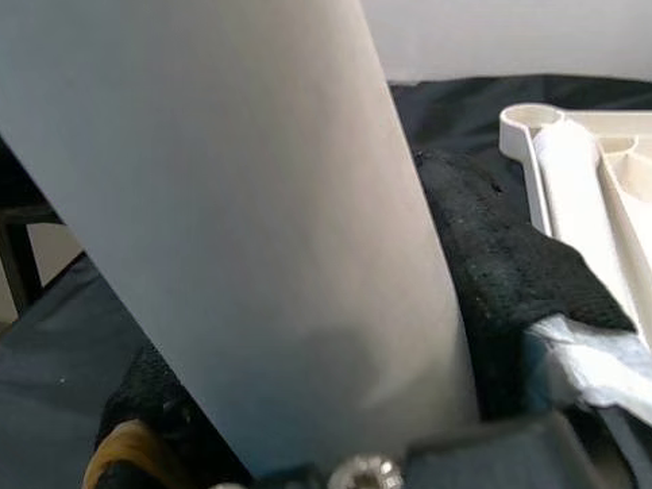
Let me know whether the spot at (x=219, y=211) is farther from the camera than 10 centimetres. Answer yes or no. No
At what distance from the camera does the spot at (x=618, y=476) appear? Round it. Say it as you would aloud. Seven centimetres
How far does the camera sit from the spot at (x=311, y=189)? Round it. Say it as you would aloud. Six centimetres
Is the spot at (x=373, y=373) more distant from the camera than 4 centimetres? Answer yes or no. Yes
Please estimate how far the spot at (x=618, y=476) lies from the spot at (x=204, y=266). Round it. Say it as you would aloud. Five centimetres
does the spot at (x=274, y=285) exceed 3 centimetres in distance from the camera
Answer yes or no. Yes
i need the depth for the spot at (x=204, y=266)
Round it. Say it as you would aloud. Six centimetres
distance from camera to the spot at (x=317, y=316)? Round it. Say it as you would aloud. Seven centimetres
